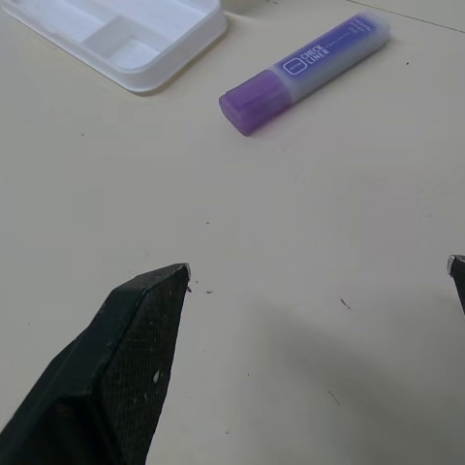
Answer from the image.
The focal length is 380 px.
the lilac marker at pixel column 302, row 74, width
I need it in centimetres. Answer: 2.4 cm wide.
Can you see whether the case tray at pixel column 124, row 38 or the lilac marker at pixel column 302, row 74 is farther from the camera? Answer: The farther one is the case tray.
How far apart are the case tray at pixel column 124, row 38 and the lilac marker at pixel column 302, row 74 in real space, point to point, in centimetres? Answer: About 14.2 cm.
